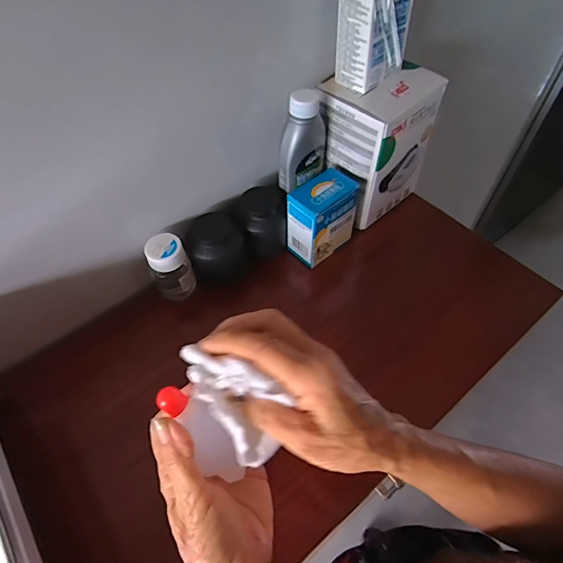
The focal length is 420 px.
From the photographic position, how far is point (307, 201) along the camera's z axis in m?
0.46

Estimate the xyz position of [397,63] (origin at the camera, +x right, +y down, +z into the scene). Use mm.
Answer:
(123, -232, 450)

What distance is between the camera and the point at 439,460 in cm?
26.9

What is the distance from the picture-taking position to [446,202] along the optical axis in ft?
4.94

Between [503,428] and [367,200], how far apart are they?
1234 millimetres

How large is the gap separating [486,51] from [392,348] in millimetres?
970

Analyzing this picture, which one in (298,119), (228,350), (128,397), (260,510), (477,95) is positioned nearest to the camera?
(228,350)

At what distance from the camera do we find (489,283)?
0.52 m

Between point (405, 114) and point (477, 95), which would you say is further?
point (477, 95)

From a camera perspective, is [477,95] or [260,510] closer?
[260,510]

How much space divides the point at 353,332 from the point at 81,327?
0.39m

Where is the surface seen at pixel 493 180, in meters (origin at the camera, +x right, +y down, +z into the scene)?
(0.660, -0.314, 1.317)

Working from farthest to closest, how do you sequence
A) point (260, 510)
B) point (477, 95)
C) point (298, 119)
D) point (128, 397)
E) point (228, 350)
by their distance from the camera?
1. point (477, 95)
2. point (128, 397)
3. point (298, 119)
4. point (260, 510)
5. point (228, 350)

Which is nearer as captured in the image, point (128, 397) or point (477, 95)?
point (128, 397)

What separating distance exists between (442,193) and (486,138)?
28.5 cm

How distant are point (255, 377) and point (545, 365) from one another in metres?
1.46

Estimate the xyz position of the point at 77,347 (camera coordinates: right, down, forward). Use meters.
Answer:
(-0.227, 0.073, 0.470)

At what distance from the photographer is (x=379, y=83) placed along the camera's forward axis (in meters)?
0.45

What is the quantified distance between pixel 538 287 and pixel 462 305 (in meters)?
0.09

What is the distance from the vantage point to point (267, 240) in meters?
0.51

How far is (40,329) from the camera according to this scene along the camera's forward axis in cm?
44.7

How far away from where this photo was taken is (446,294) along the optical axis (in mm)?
557

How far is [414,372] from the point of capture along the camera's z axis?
62.8 cm
